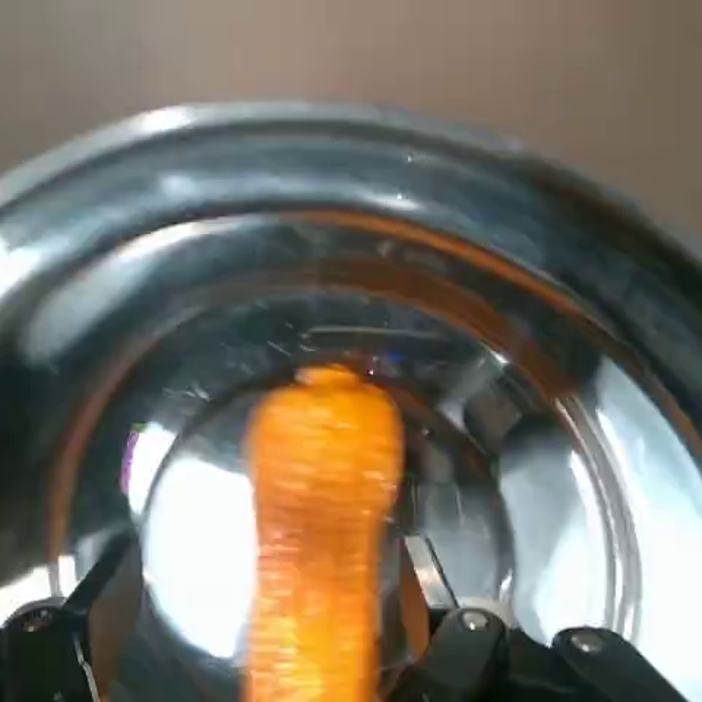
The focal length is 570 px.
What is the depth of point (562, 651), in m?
0.10
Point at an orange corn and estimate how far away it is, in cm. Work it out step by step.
Location: (325, 499)
Edges: (255, 532), (384, 535)
Apparent span = √((384 − 255)² + (535 − 532)²) = 129 px
True span ≈ 3.8 cm
Depth = focal length × true span ÷ apparent span = 570 × 3.8 ÷ 129 = 16.8 cm
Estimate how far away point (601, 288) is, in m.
0.17
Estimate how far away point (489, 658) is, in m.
0.09
